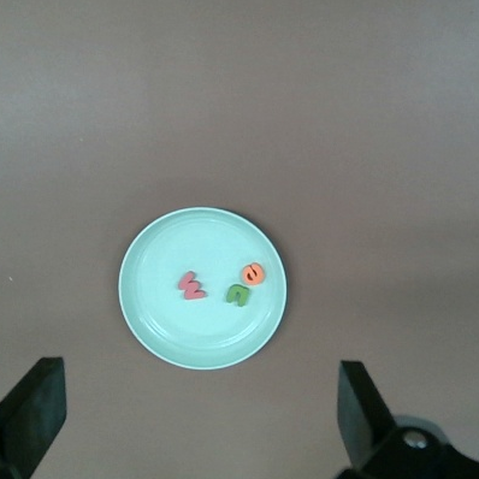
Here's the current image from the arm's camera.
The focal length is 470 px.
The span of the blue plate at [207, 332] from edge to edge is 20 centimetres.
